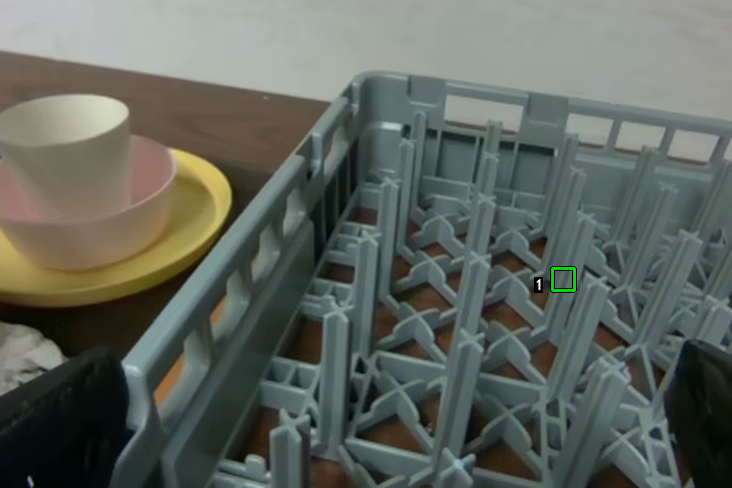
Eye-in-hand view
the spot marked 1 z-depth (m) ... 0.31
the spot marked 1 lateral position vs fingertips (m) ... right: 0.10
